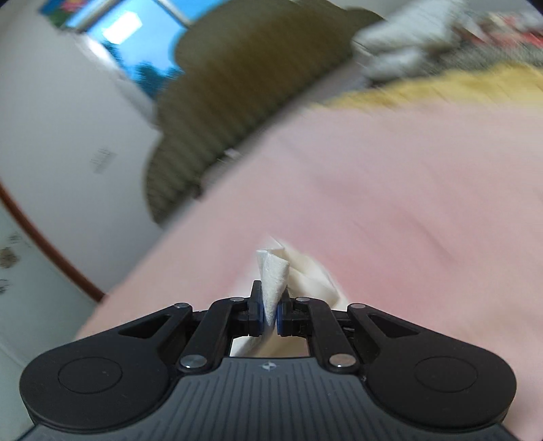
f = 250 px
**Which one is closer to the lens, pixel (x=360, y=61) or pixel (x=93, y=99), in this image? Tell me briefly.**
Pixel (x=360, y=61) is nearer.

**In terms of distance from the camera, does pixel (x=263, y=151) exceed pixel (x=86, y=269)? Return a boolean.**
False

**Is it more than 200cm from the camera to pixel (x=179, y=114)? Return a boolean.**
False

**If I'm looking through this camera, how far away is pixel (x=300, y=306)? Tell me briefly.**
Estimated at 10.1cm.

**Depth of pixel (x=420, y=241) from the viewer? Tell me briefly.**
That's 16.4cm.

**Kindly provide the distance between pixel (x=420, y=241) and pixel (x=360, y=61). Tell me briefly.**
Looks like 76.5cm.

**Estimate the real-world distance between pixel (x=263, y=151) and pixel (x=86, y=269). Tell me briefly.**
About 158.9cm.

